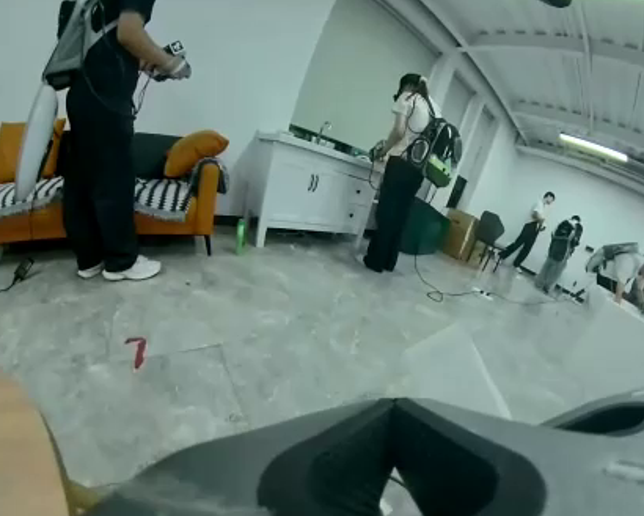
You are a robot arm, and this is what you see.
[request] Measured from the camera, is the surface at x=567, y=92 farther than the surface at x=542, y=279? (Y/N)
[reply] N
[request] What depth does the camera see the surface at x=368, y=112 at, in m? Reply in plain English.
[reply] 2.27 m.
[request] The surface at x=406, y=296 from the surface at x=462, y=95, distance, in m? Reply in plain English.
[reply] My estimate is 3.18 m.
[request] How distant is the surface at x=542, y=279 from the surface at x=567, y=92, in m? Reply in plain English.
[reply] Around 2.82 m, point to point.
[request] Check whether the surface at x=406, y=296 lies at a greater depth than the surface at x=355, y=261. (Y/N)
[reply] N
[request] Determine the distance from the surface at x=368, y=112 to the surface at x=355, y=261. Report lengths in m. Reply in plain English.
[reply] It comes to 1.61 m.
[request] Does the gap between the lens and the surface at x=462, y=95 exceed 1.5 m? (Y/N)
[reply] Y
